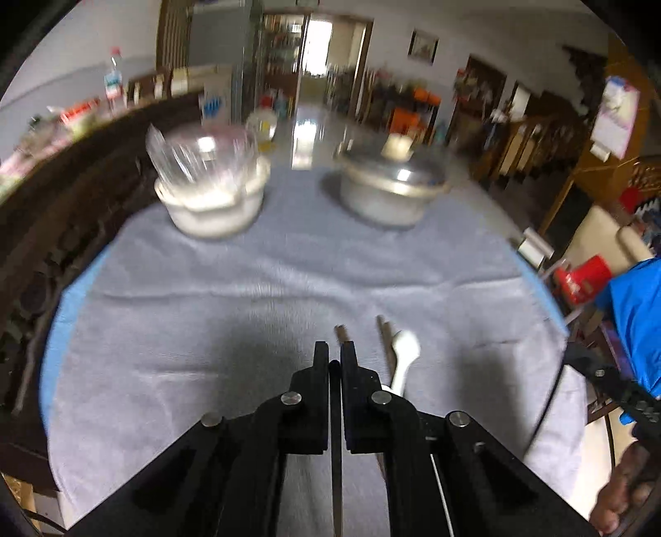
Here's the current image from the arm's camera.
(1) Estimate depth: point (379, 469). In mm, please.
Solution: 188 millimetres
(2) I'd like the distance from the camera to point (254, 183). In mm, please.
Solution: 325 millimetres
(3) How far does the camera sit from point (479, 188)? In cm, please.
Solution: 251.6 centimetres
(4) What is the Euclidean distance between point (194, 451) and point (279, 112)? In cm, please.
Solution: 429.9 centimetres
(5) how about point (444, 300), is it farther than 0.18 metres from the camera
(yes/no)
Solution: yes
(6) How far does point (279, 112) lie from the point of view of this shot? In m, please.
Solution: 3.279 metres
